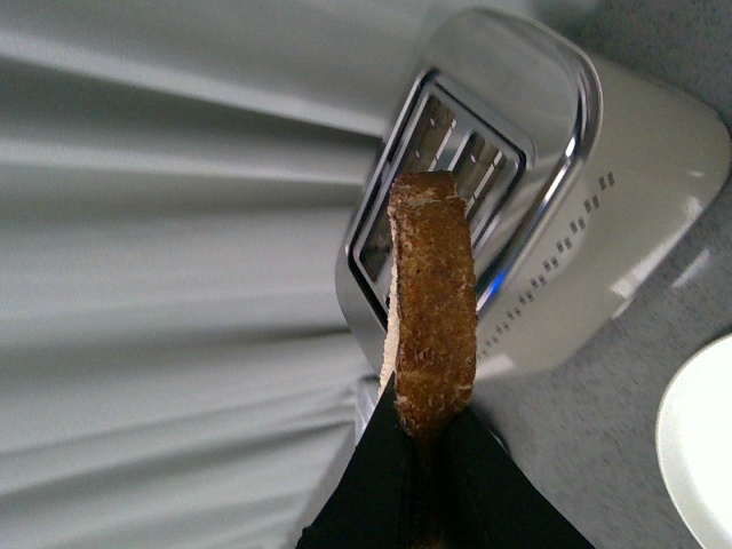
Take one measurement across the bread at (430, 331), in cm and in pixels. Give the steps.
Physical span ≈ 5.7 cm
Opposite edges: (426, 453), (436, 173)
Span in pixels = √((436 - 426)² + (453 - 173)²) = 280 px
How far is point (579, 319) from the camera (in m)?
0.33
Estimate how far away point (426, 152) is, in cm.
29.7
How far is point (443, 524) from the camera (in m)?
0.07
